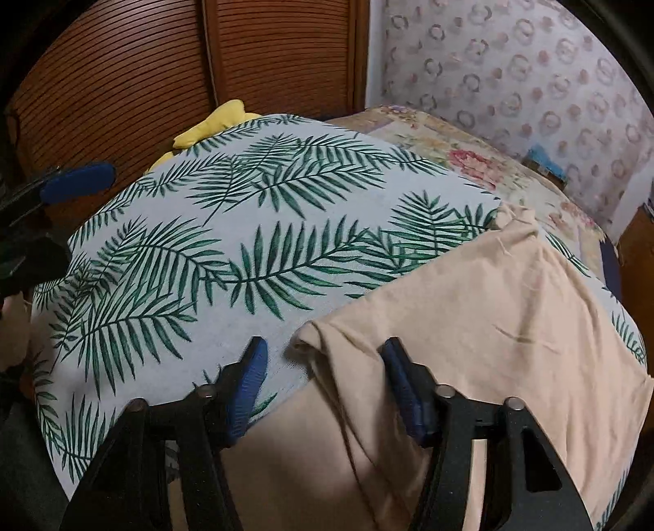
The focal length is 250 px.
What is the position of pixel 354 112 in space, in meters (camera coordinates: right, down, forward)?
(0.153, -0.866, 1.119)

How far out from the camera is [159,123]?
50.5 centimetres

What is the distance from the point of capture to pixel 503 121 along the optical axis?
1211mm

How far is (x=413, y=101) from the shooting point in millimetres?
1626

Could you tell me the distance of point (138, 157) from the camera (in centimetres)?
51.6

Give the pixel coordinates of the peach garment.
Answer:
(491, 327)

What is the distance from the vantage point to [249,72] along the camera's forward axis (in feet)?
1.99

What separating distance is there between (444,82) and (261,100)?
1528 millimetres

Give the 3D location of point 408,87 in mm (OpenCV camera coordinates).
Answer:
(669, -1550, 1556)

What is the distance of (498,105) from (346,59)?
3.930 ft

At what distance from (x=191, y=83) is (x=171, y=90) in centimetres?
6.7

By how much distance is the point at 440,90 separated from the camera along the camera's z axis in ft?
4.57

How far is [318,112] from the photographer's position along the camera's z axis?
953 millimetres

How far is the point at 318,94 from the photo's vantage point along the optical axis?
0.88 metres
